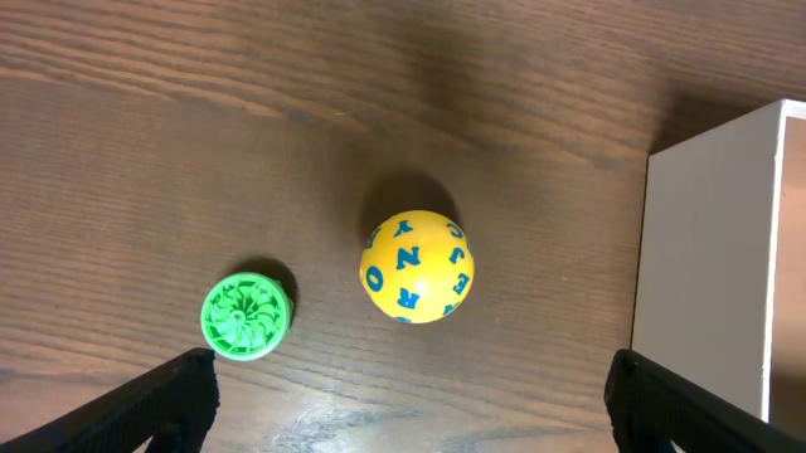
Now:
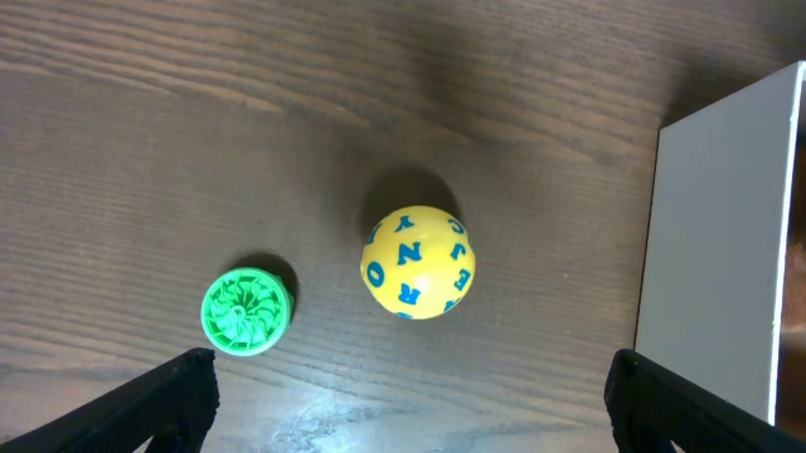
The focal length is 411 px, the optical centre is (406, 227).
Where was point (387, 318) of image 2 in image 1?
[386, 323]
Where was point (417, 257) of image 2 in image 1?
[416, 261]
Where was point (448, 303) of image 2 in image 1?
[447, 307]
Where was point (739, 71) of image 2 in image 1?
[735, 73]
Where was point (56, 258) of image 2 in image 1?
[56, 264]
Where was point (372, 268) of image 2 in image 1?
[371, 273]
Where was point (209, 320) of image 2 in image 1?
[209, 325]
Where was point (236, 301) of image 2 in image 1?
[235, 306]
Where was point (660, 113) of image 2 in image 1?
[657, 117]
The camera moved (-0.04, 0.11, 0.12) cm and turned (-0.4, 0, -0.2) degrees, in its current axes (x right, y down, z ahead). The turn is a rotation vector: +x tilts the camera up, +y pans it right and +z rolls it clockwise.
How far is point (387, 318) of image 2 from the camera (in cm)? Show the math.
Match in image 1: (386, 323)
Lens distortion: small
Without the rotation = (386, 323) rotated by (0.4, 0, 0.2) degrees = (386, 320)
Shift in y = 320 - 318 = 2 px, too small to triangulate
Estimated depth ≈ 27.1 cm
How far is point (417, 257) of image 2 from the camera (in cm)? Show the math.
Match in image 1: (416, 261)
Lens distortion: small
Without the rotation = (416, 261) rotated by (0.4, 0, 0.2) degrees = (416, 258)
Shift in x = 416 - 417 = -1 px, too small to triangulate
Estimated depth ≈ 21.1 cm
